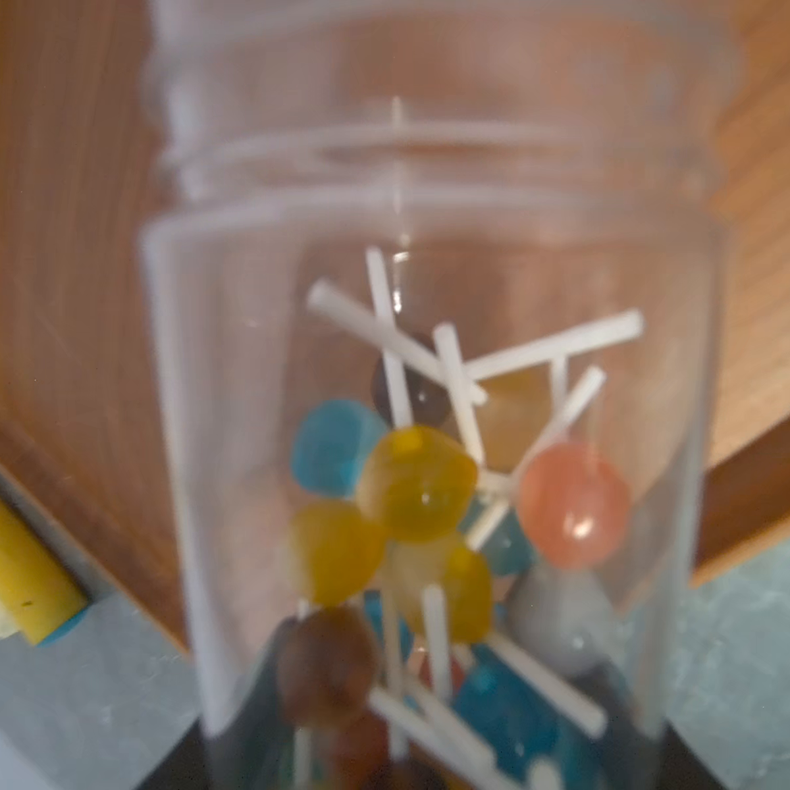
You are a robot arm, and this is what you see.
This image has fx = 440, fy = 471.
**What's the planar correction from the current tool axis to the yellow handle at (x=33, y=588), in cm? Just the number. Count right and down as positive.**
-20.0, 10.1

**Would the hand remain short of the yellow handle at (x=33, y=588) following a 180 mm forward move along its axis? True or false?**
false

